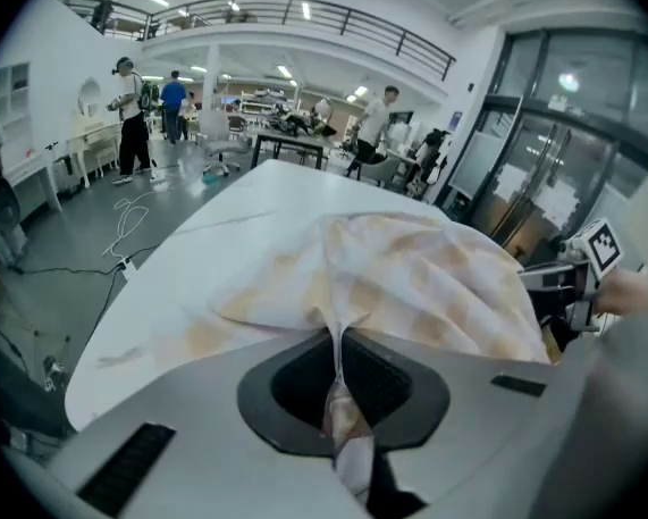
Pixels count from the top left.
### Say which is nearer to the lens: the point at 270,124 or the point at 413,162. Reply in plain English.
The point at 270,124 is closer to the camera.

### The point at 234,219 is how far from the camera? Reply in plain English.
Estimated at 0.25 m.

### What depth would a depth sensor at the camera report for the point at 430,193? Reply in plain English.
I'd estimate 2.95 m.

### Please compute the straight-line distance between the point at 461,135 and the point at 446,193. Reply in plain English.
Looks like 1.19 m.

### The point at 461,135 and the point at 320,185: which is further from the camera? Reply in plain English.
The point at 461,135 is further.

### Please tell me the depth of the point at 446,193 as seen from the camera. Reply in plain English.
It's roughly 2.91 m from the lens.

